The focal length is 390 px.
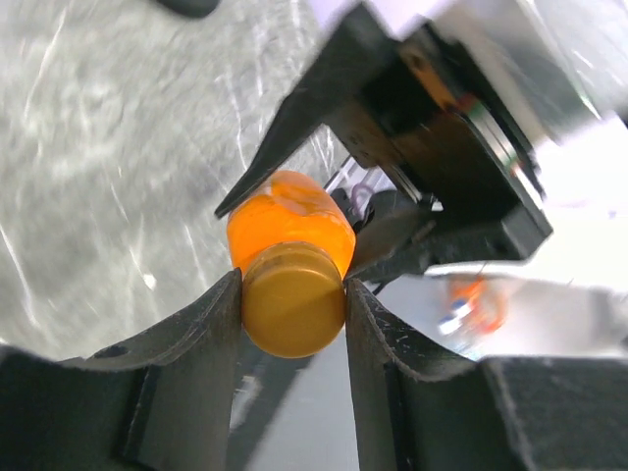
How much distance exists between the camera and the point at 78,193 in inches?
10.61

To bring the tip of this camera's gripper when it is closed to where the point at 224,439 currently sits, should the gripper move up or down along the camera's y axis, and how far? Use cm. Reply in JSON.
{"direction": "down", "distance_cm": 4.2}

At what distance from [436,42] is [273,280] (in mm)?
97

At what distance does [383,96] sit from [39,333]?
0.821 feet

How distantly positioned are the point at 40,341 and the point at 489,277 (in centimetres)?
81.6

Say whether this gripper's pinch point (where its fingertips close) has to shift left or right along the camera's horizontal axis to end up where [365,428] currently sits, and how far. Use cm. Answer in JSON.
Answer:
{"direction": "right", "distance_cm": 1.9}

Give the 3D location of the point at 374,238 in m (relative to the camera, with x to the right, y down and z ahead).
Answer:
(0.033, 0.001, 0.204)

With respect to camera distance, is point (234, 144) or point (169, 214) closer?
point (169, 214)

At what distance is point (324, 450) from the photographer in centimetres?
43.7

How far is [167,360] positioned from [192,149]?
0.310 metres

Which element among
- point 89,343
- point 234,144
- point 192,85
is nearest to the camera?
point 89,343

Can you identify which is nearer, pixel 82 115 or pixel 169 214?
pixel 82 115

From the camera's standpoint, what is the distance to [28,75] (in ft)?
0.835

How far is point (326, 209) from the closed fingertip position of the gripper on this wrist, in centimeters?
4.3

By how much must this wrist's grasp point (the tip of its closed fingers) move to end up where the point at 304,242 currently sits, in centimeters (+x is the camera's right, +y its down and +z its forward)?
(0.3, -1.6, 0.5)

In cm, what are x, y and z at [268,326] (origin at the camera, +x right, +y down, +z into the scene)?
(-1.6, 3.2, 13.8)

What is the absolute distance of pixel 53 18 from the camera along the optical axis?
0.271m

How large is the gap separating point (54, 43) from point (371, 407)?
320 millimetres

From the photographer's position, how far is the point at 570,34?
7.2 centimetres

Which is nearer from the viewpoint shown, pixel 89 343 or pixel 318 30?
pixel 89 343

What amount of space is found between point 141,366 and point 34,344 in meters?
0.236

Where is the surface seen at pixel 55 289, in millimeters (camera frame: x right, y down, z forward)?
(-170, 34, 252)

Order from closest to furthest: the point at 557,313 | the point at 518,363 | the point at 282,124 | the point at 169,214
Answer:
the point at 518,363 < the point at 282,124 < the point at 169,214 < the point at 557,313

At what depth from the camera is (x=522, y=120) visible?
0.127 metres

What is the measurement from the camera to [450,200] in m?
0.170

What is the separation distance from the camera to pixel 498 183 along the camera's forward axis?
0.451 feet

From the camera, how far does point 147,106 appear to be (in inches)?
12.61
